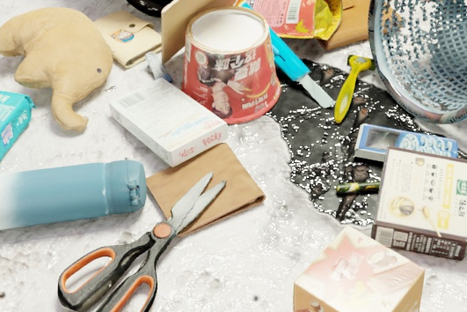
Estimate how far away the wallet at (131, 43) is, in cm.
119.3
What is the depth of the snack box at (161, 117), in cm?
102.7
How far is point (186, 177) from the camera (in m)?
0.944
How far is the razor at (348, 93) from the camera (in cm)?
109.9
